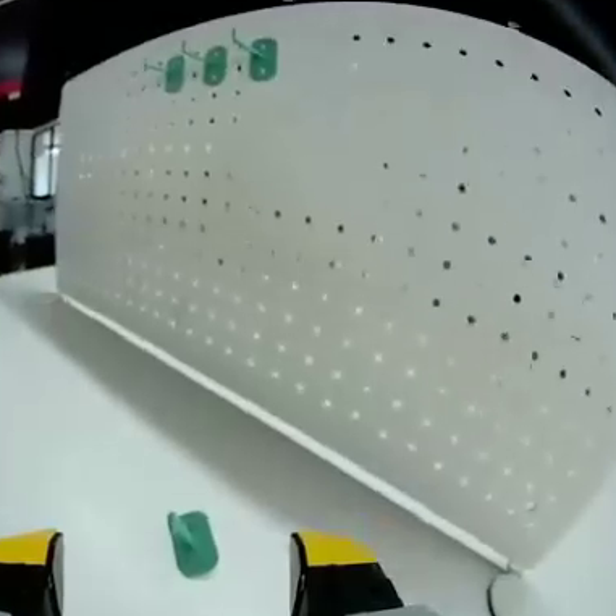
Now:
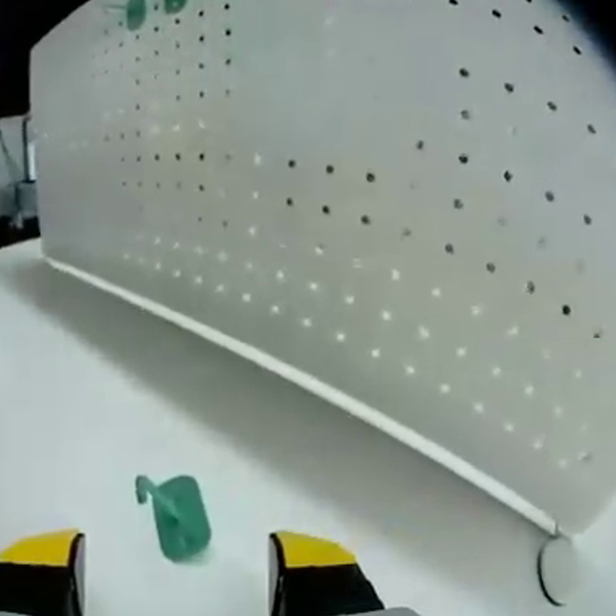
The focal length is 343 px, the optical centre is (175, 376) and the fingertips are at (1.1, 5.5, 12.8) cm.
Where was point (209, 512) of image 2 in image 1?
[216, 541]
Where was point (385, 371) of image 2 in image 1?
[372, 409]
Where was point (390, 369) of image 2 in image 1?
[377, 404]
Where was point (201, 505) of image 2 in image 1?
[210, 535]
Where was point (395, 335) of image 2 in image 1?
[382, 376]
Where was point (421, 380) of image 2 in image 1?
[405, 413]
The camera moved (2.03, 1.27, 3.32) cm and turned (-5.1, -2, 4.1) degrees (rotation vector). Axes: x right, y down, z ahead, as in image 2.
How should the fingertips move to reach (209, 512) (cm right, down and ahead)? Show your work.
Same point in image 1: (216, 541)
Lens distortion: too large to triangulate
Estimated depth: about 15.9 cm
Right of the camera: about 1.6 cm
Down from the camera: about 6.7 cm
From the fingertips = (right, down, depth) - fingertips = (1.6, 6.7, 15.9) - (1.1, 5.5, 12.8) = (0.5, 1.2, 3.1) cm
Between the fingers? no
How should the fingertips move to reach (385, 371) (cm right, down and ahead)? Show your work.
Same point in image 1: (372, 409)
Lens distortion: too large to triangulate
Estimated depth: about 18.6 cm
Right of the camera: about 13.1 cm
Down from the camera: about -0.3 cm
From the fingertips = (right, down, depth) - fingertips = (13.1, -0.3, 18.6) - (1.1, 5.5, 12.8) = (12.0, -5.8, 5.8) cm
Between the fingers? no
